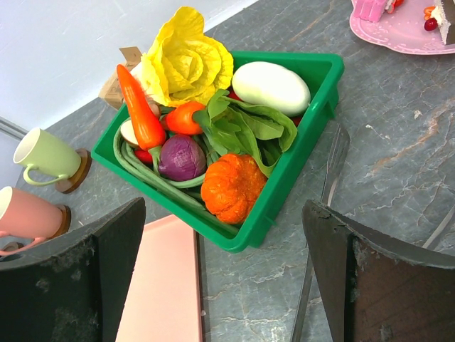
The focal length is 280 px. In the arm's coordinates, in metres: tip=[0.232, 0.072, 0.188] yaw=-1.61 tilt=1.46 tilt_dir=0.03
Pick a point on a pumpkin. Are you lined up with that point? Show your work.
Pumpkin: pixel (234, 181)
Spot straight below the gripper: (314, 269)
Gap right in the picture ≈ -0.048 m
Gap up in the picture ≈ 0.082 m
Picture right, in the arm's axes = (cos(yaw), sin(yaw)) = (cos(-1.61), sin(-1.61)) = (-0.039, -0.999)
Picture up, in the arm's axes = (-sin(yaw), cos(yaw)) = (0.999, -0.039)
Move = gap right · picture right + gap up · picture up = -0.048 · (-0.039, -0.999) + 0.082 · (0.999, -0.039) = (0.084, 0.045) m
Goal = tip + move = (0.232, 0.072) + (0.084, 0.045) = (0.316, 0.117) m
Length of the move = √(0.084² + 0.045²) = 0.095 m
Lined up (within 0.02 m)? 0.095 ≥ 0.02, so no
